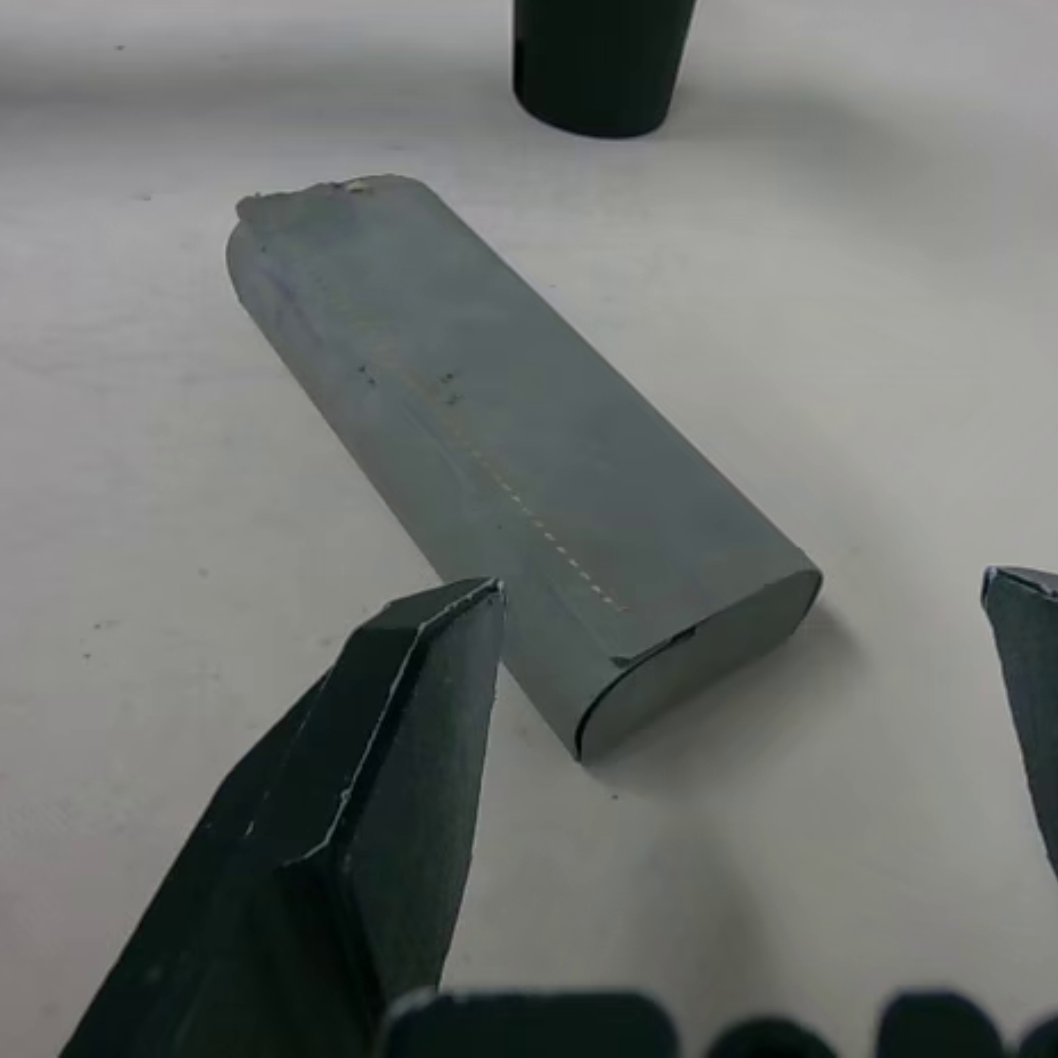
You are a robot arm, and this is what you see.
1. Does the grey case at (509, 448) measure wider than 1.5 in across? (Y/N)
Y
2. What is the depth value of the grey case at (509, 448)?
~15.8 cm
